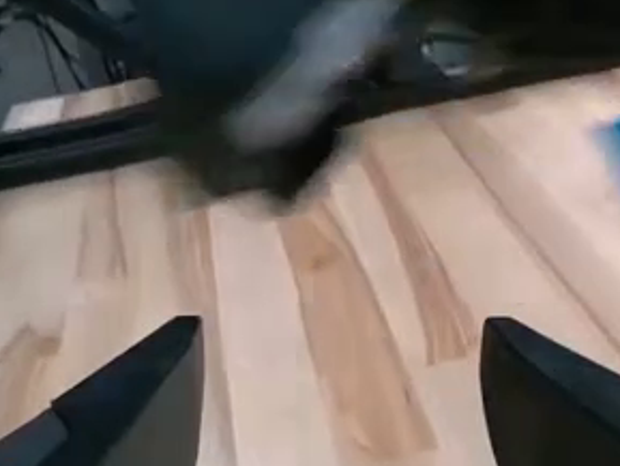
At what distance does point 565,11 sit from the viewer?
13.8cm

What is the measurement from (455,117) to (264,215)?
0.19m

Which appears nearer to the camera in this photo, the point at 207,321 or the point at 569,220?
the point at 207,321

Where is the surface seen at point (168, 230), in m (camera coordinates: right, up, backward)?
(-0.096, 0.001, -0.473)

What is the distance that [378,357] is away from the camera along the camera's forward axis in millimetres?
348

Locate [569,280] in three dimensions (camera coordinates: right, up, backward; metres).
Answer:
(0.139, -0.025, -0.379)

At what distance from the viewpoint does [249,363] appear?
35.6 cm

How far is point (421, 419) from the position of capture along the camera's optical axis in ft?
1.02

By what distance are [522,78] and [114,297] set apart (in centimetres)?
37.8

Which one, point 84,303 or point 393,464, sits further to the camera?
point 84,303

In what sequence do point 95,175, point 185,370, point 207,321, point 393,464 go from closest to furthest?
point 185,370 < point 393,464 < point 207,321 < point 95,175

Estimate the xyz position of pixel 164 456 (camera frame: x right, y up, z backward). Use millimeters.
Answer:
(-17, -26, -82)

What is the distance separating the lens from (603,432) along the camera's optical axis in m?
0.07

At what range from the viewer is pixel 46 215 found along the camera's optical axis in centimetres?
51.2

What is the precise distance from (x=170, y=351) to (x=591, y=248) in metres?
0.35

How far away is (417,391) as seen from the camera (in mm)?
327

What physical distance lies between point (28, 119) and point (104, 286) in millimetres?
314

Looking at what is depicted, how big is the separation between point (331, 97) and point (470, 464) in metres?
0.22

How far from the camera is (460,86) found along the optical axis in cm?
58.2

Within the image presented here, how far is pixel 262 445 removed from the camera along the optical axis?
0.31 meters

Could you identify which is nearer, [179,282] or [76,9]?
[179,282]

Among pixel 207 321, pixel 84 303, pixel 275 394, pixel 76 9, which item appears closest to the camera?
pixel 275 394

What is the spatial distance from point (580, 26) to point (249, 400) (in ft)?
0.80
